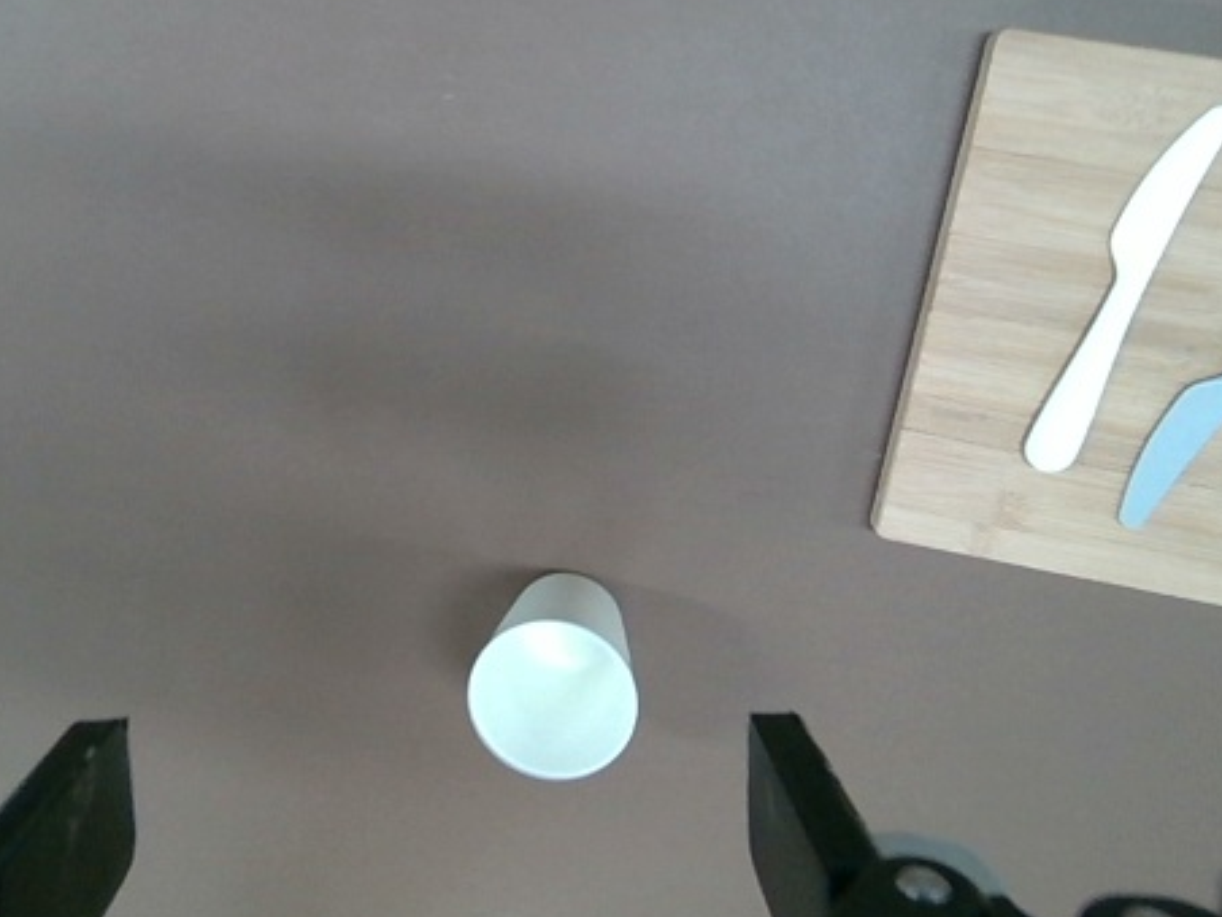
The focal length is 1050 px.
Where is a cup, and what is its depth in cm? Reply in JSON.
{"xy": [552, 704], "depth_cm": 47.1}
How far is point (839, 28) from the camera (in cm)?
47.3
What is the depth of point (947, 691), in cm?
52.4
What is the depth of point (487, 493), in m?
0.539
